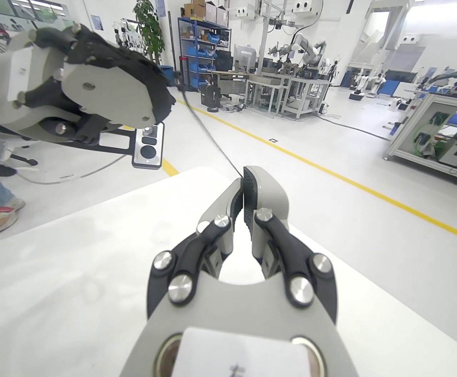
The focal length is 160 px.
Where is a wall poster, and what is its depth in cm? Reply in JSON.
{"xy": [95, 21], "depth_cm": 449.9}
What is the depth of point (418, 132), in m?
2.144
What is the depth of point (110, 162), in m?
1.611
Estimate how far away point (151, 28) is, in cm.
398.6
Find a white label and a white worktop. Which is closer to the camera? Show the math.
White label: pixel (246, 357), depth ≈ 4.1 cm
White worktop: pixel (89, 249), depth ≈ 31.6 cm
Comparison: 4.1 < 31.6
Closer to the camera: white label
